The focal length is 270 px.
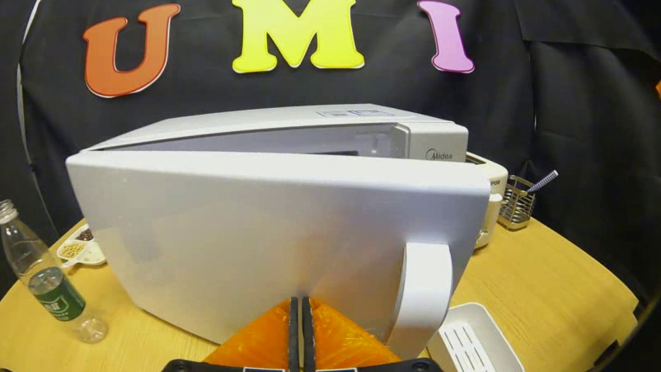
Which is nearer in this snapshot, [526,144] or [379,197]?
[379,197]

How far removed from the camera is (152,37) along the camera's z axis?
0.455 m

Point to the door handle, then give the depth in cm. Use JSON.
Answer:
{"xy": [421, 288], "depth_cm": 10.2}

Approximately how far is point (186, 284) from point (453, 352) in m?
0.274

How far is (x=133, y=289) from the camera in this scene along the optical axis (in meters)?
0.209

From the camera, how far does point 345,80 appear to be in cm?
65.1

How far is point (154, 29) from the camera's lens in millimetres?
448

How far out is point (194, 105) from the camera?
0.561 metres

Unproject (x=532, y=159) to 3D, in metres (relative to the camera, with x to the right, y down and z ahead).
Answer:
(0.698, -0.100, 0.703)

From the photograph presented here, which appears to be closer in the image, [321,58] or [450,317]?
[450,317]

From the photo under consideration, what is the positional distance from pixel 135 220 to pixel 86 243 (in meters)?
0.398

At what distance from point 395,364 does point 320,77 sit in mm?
689

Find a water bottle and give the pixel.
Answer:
[45, 272]

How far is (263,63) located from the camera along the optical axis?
584mm

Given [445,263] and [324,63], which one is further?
[324,63]

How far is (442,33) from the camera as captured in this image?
632 millimetres

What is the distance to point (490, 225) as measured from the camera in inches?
14.33

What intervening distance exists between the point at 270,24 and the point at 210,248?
2.189 feet

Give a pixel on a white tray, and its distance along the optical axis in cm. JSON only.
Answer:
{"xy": [475, 351], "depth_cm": 19.9}

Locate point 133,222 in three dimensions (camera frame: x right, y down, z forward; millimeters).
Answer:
(-142, 30, 150)

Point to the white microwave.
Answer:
(310, 128)
